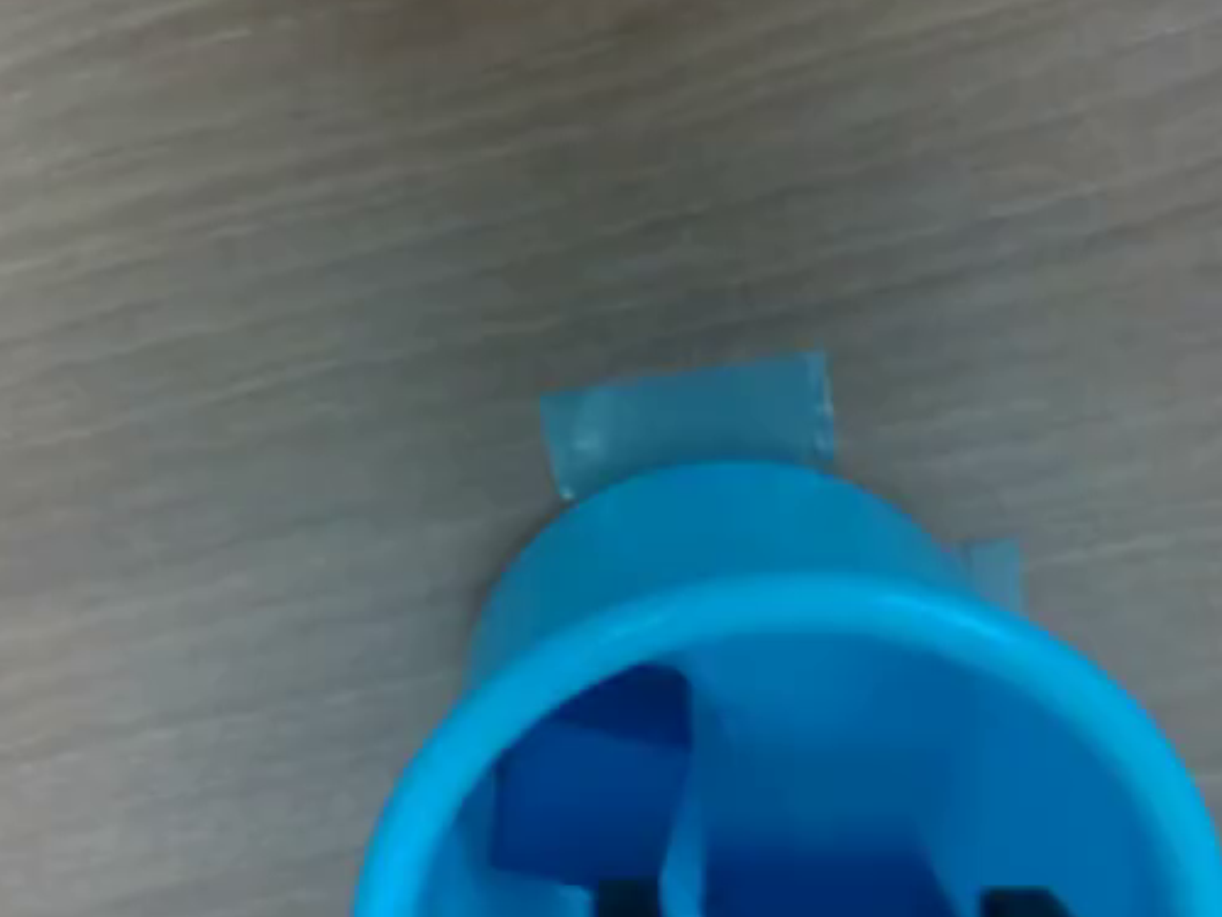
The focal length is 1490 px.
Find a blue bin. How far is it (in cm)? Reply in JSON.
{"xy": [729, 656], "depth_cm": 23.8}
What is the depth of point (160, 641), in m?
0.244
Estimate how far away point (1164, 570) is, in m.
0.234
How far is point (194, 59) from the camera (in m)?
0.217
